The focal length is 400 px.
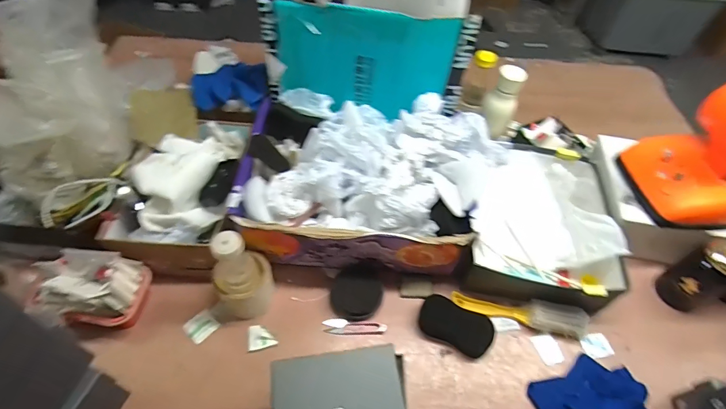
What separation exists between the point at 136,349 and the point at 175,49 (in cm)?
89.4

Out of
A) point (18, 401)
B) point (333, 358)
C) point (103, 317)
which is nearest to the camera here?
point (18, 401)

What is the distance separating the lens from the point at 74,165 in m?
0.65

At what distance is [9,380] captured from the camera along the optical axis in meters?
0.33

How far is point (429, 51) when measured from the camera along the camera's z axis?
696 mm

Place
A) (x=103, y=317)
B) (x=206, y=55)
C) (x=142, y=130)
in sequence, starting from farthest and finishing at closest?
(x=206, y=55) > (x=142, y=130) > (x=103, y=317)

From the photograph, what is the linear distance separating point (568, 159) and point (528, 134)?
0.369 feet

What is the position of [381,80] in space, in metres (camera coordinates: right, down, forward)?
(0.035, -0.230, 0.739)

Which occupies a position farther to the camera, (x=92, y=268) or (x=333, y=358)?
(x=92, y=268)

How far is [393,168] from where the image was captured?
2.186ft

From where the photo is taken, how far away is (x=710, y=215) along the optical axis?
0.65m

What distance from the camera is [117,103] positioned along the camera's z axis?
2.422 ft

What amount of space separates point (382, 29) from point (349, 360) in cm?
52.3

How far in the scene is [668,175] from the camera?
2.292ft

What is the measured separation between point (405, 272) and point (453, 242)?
135 millimetres

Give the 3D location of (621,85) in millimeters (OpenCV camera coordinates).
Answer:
(709, -326, 1092)

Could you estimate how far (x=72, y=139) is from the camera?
622 millimetres

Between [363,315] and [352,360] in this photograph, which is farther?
[363,315]

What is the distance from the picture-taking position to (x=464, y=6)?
634mm

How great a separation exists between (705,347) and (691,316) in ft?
0.18

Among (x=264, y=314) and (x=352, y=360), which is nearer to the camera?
(x=352, y=360)

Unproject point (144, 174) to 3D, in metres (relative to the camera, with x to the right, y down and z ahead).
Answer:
(-0.356, -0.049, 0.649)

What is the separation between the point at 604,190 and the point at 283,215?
1.976ft
